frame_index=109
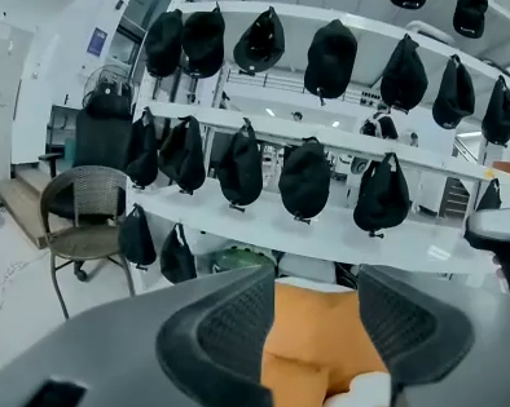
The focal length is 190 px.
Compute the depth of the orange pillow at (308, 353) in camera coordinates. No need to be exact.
51cm.
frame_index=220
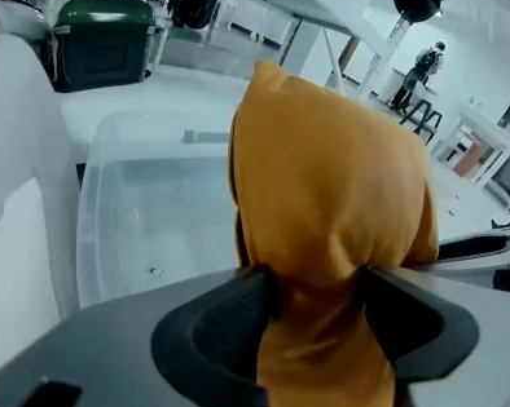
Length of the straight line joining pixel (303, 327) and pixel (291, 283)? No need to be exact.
3cm.
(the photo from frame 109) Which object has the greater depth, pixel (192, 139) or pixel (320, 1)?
Pixel (320, 1).
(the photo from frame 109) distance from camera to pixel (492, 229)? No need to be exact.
10cm.
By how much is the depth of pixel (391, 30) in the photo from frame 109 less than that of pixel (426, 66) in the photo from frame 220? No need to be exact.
149cm.
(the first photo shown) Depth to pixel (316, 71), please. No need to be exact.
48cm.
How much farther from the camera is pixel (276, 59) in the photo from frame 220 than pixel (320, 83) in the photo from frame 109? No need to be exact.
41cm.
